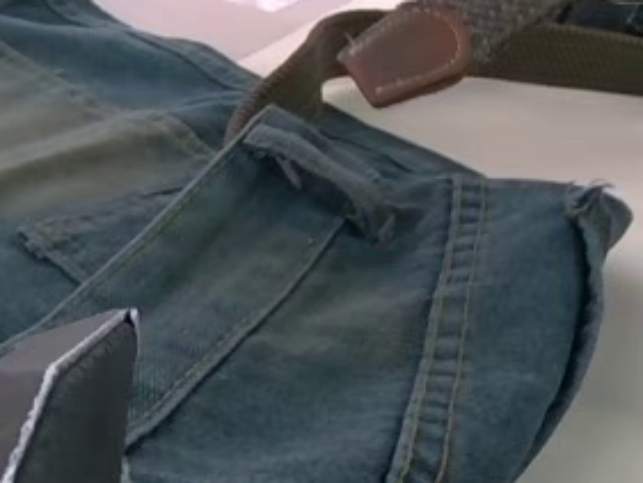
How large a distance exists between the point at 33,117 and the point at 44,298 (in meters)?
0.13

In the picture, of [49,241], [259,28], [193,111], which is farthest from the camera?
[259,28]

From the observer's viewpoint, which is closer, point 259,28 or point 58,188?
point 58,188

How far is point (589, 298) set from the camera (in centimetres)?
23.7

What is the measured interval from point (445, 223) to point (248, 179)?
63 mm

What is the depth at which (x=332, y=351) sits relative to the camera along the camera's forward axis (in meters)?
0.22

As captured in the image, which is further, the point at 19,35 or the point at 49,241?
the point at 19,35

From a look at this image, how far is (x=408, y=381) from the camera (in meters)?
0.21

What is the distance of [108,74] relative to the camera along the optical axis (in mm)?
392

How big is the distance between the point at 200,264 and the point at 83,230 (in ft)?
0.13

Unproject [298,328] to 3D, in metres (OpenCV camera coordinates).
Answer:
(-0.006, 0.022, 0.227)

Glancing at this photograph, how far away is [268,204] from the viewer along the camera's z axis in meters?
0.28

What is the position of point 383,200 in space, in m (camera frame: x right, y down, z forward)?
(0.019, -0.012, 0.278)

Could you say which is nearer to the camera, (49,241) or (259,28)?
(49,241)

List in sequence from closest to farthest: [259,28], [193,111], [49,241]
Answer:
[49,241] → [193,111] → [259,28]

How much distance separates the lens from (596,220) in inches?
10.13

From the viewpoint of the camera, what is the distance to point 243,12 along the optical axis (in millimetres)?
517

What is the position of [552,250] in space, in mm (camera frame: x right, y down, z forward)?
(64, 3, 252)

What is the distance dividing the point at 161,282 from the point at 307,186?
0.06 metres

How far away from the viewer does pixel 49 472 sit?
0.07 metres

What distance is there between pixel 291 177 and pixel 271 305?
0.06 meters

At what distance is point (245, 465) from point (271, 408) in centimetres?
2.2

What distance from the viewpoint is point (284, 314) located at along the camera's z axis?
23.3 centimetres
